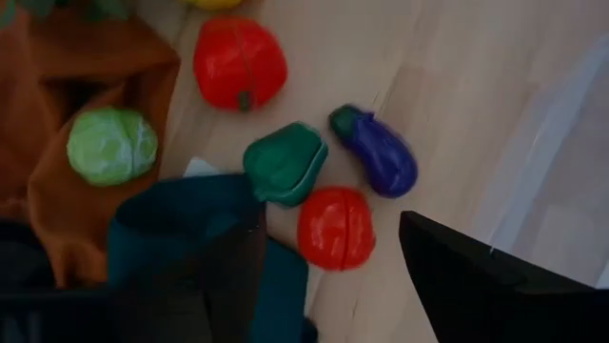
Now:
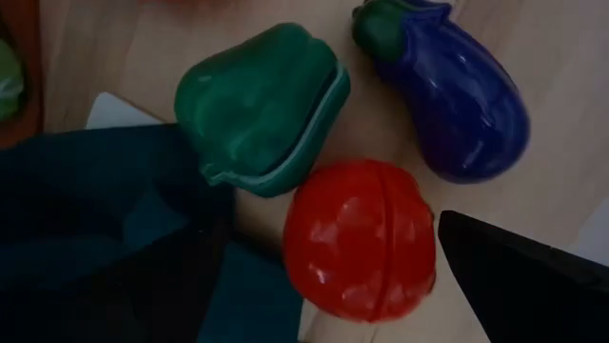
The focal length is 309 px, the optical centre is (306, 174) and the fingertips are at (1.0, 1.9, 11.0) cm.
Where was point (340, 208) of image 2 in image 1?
[324, 210]
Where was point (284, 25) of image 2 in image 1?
[295, 123]
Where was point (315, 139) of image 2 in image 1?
[313, 175]
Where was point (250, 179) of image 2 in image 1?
[279, 195]
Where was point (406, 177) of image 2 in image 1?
[358, 194]
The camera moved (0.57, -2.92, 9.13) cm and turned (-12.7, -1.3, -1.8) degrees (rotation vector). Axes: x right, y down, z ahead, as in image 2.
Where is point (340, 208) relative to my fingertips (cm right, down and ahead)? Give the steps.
Match in image 1: (324, 210)
Lens distortion: small
Without the rotation = (324, 210) rotated by (12.7, 1.3, 1.8) degrees = (331, 142)
Parallax in y = 142 - 208 = -66 px
Pixels from centre = 142 - 174 = -32 px
Depth = (focal length · move down - pixels from centre · move ahead) / parallax = (309 · (-2.92) - (-32) · 9.13) / (-66) = (-902.28 - (-292.16)) / (-66) = -610.12 / (-66) = 9.2 cm
Right of the camera = (x - centre x) · depth / focal length = (340 - 306) · 9.2 / 309 = 1.0 cm
Down from the camera = (y - centre y) · depth / focal length = (208 - 174) · 9.2 / 309 = 1.0 cm
Offset = (right, down, depth) - fingertips = (1.0, 1.0, 9.2) - (1.0, 1.9, 11.0) = (0.0, -0.9, -1.8) cm
Between the fingers? maybe
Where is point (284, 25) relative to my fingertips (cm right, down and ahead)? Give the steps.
Match in image 1: (295, 123)
Lens distortion: small
Without the rotation = (295, 123) rotated by (12.7, 1.3, 1.8) degrees = (304, 49)
Parallax in y = 49 - 25 = 24 px
Pixels from centre = 49 - 174 = -125 px
Depth = (focal length · move down - pixels from centre · move ahead) / parallax = (309 · (-2.92) - (-125) · 9.13) / 24 = (-902.28 - (-1141.25)) / 24 = 238.97 / 24 = 10.0 cm
Right of the camera = (x - centre x) · depth / focal length = (284 - 306) · 10.0 / 309 = -0.7 cm
Down from the camera = (y - centre y) · depth / focal length = (25 - 174) · 10.0 / 309 = -4.8 cm
Offset = (right, down, depth) - fingertips = (-0.7, -4.8, 10.0) - (1.0, 1.9, 11.0) = (-1.7, -6.7, -1.0) cm
Between the fingers? no
